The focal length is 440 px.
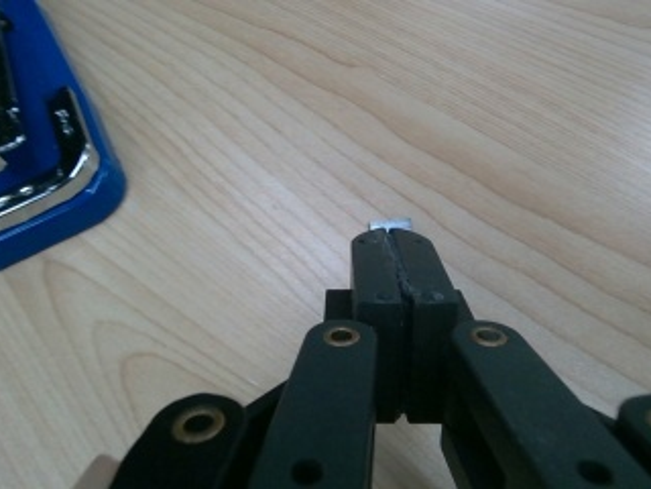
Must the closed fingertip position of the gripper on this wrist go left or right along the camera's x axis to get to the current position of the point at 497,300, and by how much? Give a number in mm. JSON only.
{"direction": "right", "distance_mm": 33}

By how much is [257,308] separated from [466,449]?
0.08 metres

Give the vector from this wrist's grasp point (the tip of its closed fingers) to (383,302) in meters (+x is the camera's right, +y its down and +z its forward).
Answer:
(-0.006, 0.004, -0.036)

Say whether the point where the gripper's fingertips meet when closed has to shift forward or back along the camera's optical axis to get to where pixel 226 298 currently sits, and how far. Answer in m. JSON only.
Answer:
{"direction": "forward", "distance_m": 0.022}

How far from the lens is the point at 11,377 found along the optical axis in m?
0.13

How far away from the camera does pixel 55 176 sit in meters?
0.14

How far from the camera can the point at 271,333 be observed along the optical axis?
0.414ft

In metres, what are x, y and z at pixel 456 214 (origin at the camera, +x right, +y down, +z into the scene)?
(0.042, -0.009, 0.138)

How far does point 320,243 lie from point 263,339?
34 millimetres

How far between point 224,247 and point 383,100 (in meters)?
0.08

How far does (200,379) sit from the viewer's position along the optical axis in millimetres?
122

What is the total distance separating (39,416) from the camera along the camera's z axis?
0.12 meters

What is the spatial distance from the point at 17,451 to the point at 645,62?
0.24 meters

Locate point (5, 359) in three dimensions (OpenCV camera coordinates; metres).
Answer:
(-0.092, 0.033, 0.132)

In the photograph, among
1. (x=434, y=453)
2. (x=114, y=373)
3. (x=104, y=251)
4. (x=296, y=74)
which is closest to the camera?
(x=434, y=453)

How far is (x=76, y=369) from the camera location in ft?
0.42

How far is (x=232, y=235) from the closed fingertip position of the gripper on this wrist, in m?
0.06

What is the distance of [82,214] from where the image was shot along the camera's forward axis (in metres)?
0.15

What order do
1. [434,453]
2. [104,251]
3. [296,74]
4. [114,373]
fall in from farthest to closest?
[296,74] > [104,251] > [114,373] > [434,453]

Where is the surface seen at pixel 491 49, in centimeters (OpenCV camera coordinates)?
(6.7, -7.9, 17.4)

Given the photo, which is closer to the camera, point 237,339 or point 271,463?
point 271,463

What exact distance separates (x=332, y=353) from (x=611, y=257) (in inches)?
4.04

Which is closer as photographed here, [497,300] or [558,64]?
[497,300]

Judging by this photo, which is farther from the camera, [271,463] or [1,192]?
[1,192]

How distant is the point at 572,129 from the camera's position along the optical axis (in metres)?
0.15

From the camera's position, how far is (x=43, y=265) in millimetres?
146

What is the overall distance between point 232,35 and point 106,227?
0.333 feet
